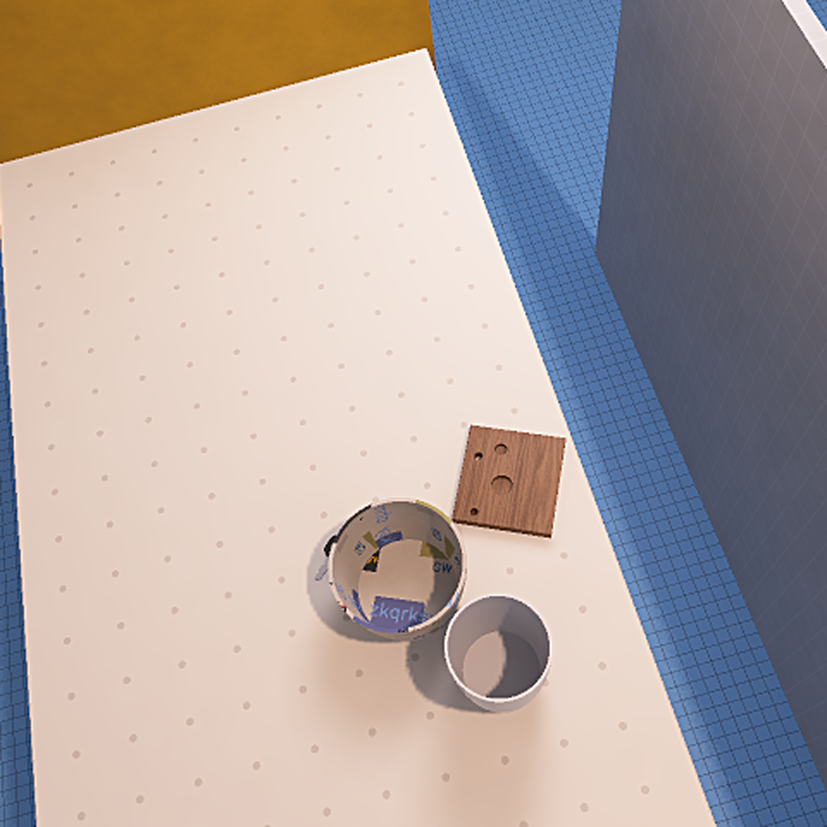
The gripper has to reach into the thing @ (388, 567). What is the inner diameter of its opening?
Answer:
roughly 126 mm
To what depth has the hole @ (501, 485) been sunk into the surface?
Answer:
roughly 7 mm
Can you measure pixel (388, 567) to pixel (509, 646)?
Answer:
roughly 149 mm
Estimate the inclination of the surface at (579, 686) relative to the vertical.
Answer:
roughly 90°
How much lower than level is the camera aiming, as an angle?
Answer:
roughly 63°
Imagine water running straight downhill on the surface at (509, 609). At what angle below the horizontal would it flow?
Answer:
roughly 88°
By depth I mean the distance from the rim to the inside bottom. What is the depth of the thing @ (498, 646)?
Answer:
roughly 108 mm
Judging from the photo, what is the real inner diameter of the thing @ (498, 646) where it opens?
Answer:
roughly 90 mm
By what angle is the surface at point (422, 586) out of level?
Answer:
roughly 0°
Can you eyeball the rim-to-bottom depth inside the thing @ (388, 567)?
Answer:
roughly 84 mm
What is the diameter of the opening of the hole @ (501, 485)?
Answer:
roughly 23 mm
